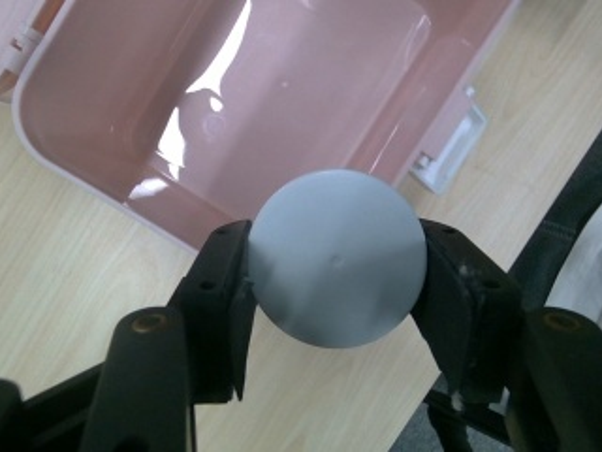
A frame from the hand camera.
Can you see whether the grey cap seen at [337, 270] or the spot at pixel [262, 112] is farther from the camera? The spot at pixel [262, 112]
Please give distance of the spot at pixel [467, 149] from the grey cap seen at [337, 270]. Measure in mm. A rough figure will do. About 259 millimeters
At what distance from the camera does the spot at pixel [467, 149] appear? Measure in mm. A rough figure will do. About 310 millimeters
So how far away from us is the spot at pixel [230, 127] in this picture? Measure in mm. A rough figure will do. About 294 millimeters
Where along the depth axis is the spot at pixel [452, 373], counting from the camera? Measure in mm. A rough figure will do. About 80 millimeters
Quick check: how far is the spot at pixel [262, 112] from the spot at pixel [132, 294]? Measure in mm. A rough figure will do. About 166 millimeters
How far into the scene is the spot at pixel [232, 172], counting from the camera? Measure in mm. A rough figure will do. About 298 millimeters
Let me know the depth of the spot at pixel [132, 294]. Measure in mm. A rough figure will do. About 304 millimeters
